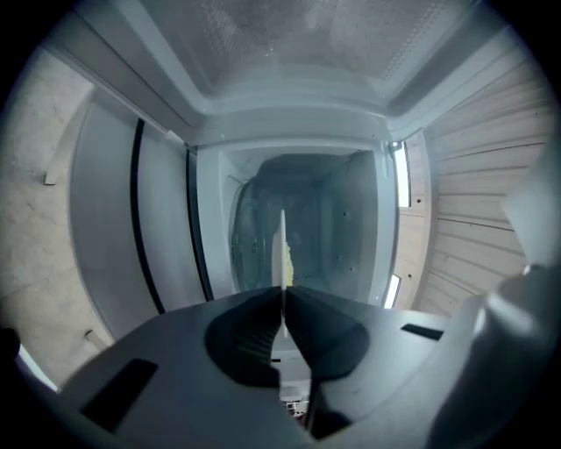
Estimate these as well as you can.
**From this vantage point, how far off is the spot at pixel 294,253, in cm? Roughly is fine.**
38

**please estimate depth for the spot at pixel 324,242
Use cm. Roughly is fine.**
36

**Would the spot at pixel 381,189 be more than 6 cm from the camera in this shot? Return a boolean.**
True

